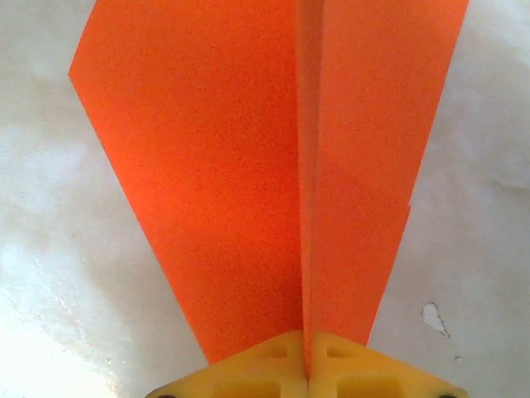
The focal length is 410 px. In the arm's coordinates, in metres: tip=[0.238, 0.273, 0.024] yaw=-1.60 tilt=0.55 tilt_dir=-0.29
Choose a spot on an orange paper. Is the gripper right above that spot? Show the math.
Orange paper: at (259, 84)
Where the gripper would land: (295, 334)
Offset right in the image: about -0.010 m
Offset up in the image: about 0.068 m
Image right, in the arm's axes = (cos(yaw), sin(yaw)) = (cos(-1.60), sin(-1.60)) = (-0.029, -1.000)
Image up, in the arm's axes = (-sin(yaw), cos(yaw)) = (1.000, -0.029)
Move = offset right * image right + offset up * image up = -0.010 * (-0.029, -1.000) + 0.068 * (1.000, -0.029) = (0.068, 0.008) m
Target = tip + move = (0.238, 0.273) + (0.068, 0.008) = (0.306, 0.281) m
Length of the move = sqrt(0.068^2 + 0.008^2) = 0.068 m
Lined up (within 0.02 m)? 0.068 >= 0.02, so no
